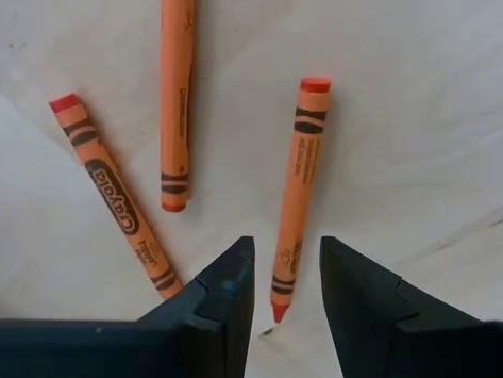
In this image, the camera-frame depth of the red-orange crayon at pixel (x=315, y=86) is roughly 9.4cm.
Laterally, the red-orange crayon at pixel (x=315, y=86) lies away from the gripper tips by 0.5cm to the right.
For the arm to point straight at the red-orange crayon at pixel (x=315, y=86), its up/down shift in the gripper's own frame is 5.1cm up.
